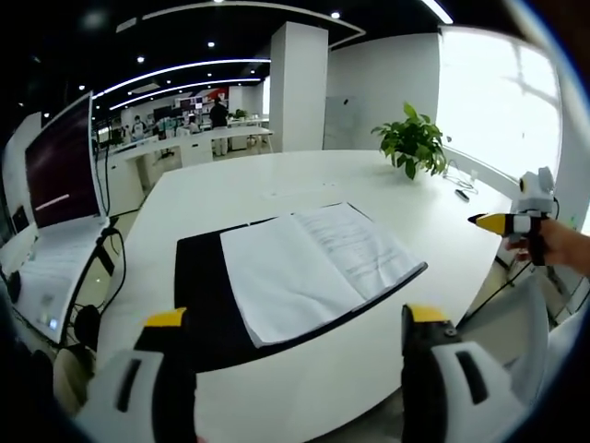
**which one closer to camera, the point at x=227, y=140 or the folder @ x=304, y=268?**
the folder @ x=304, y=268

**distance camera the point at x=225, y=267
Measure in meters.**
about 0.348 m

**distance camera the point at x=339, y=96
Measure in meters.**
about 3.057 m

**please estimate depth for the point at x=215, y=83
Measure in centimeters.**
about 514.9 cm

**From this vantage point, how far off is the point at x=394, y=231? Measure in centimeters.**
about 46.4 cm

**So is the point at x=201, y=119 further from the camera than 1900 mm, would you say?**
yep

